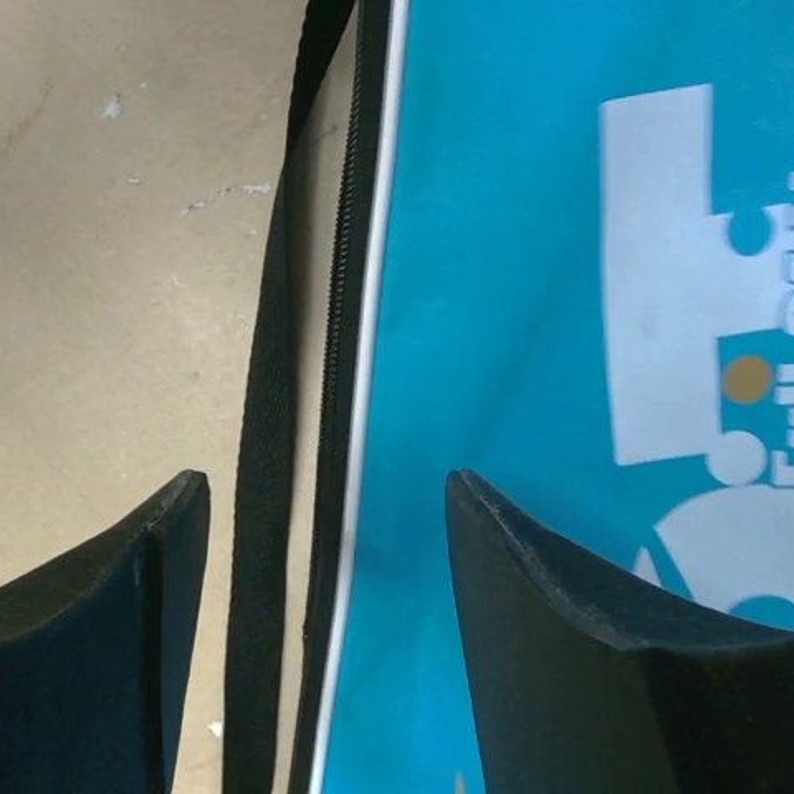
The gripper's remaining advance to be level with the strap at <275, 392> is 6.1 cm.
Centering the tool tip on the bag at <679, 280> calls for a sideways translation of 8.2 cm to the right.
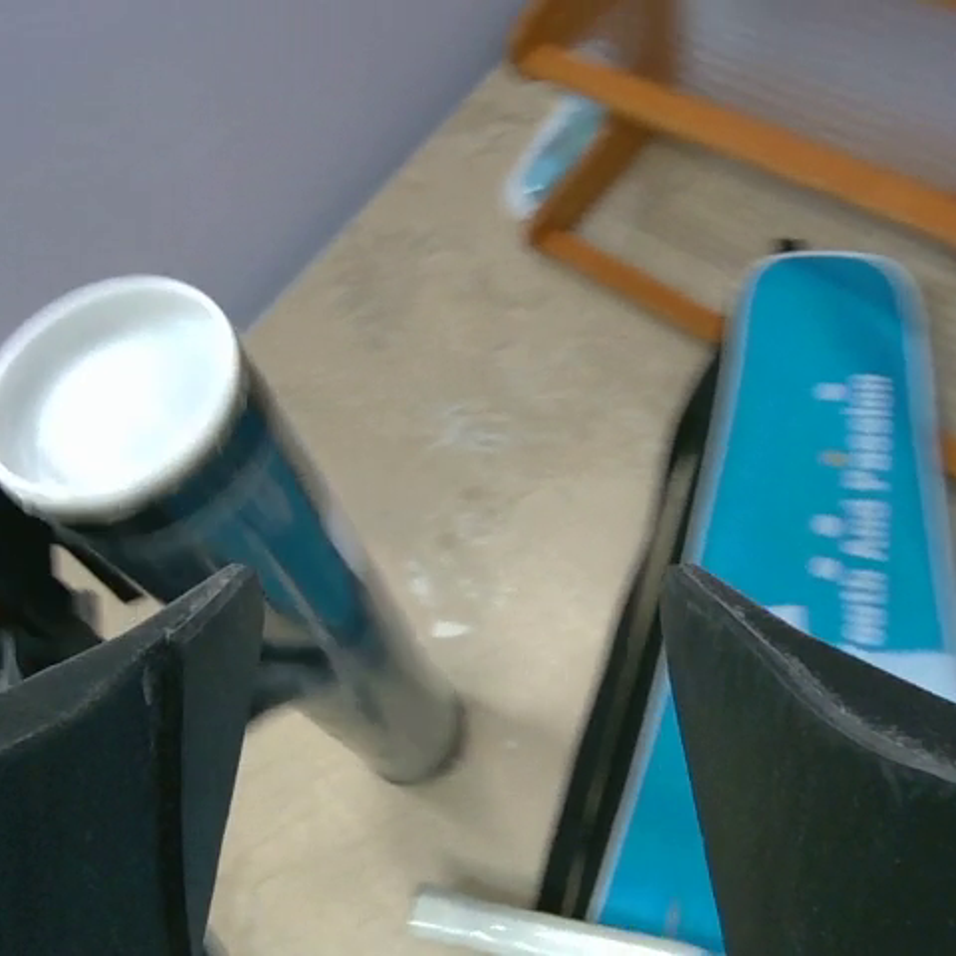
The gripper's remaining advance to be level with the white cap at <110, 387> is 9.2 cm.
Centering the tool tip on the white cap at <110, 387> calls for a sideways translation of 9.9 cm to the left.
